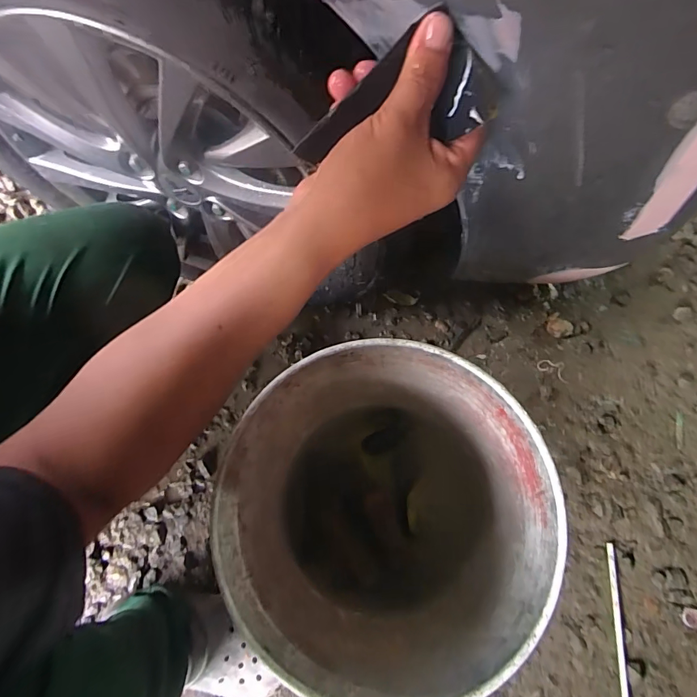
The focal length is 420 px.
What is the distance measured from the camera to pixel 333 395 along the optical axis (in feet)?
1.678

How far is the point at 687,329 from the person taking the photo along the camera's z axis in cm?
71.2

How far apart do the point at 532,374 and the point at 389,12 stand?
60.0 cm

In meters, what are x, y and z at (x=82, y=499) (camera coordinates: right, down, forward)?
(-0.173, 0.099, 0.275)

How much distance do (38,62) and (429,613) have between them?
669 mm

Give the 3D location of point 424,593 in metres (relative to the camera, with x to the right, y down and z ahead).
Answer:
(0.094, 0.306, 0.521)

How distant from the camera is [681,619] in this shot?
590 millimetres

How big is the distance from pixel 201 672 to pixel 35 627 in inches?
15.31

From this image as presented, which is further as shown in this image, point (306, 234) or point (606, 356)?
point (606, 356)

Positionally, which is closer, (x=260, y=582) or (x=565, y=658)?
(x=260, y=582)

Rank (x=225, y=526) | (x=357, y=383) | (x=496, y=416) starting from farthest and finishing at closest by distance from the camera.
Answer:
(x=357, y=383) > (x=496, y=416) > (x=225, y=526)

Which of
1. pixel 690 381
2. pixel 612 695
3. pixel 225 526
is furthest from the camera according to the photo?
pixel 690 381

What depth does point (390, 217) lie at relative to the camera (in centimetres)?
24.6

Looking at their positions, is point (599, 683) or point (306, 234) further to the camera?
point (599, 683)

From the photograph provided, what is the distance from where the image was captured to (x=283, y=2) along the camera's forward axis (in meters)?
0.281

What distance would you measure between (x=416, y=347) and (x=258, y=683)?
19.45 inches

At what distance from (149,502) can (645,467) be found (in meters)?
0.780

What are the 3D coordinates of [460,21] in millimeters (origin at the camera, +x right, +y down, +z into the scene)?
(60, -176, 227)

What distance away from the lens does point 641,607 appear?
23.41 inches

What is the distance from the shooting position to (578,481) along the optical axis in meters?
0.648

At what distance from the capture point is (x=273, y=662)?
312 millimetres

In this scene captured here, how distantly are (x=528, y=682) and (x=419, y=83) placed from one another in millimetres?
722

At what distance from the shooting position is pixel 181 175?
48.6 cm
